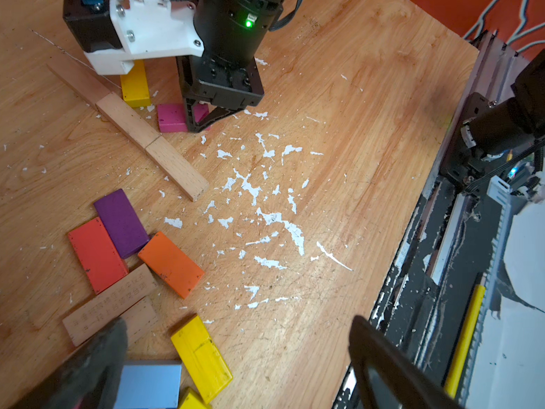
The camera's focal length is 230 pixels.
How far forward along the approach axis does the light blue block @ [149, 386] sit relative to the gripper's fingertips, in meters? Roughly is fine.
0.04 meters along the approach axis.
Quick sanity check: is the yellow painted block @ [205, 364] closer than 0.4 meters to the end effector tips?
yep
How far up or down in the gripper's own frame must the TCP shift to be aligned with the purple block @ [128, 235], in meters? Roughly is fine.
The gripper should go 0.05 meters down.
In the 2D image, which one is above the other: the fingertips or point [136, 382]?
In the 2D image, the fingertips are above point [136, 382].
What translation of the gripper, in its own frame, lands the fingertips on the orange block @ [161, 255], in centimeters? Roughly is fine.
The gripper should go 7 centimeters to the left, 6 centimeters down and 12 centimeters forward.
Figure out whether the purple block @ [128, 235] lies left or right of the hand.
Left!
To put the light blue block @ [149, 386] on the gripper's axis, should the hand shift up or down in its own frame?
Move the gripper down.
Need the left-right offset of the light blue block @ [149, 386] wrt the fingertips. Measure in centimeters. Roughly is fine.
Approximately 7 centimeters to the left.
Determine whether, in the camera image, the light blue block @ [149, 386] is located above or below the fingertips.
In the camera image, the light blue block @ [149, 386] is below the fingertips.
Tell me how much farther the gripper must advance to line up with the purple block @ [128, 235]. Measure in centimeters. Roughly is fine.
The purple block @ [128, 235] is 12 centimeters ahead.
